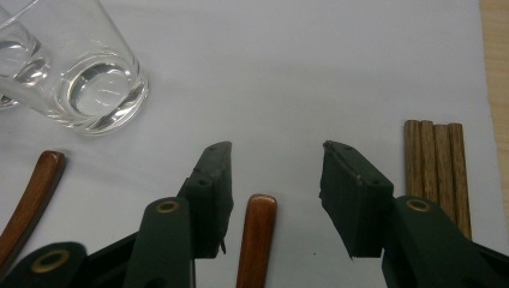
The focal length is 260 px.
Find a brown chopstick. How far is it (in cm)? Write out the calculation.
Position in the image: (48, 171)
Opposite edges: (15, 208), (37, 219)
Size in the image = √((37 − 15)² + (219 − 208)²) = 25 px
True size ≈ 1.5 cm
Depth = focal length × true size ÷ size in the image = 260 × 1.5 ÷ 25 = 15.6 cm
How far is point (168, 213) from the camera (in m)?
0.065
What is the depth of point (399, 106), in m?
0.159
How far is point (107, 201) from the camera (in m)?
0.154
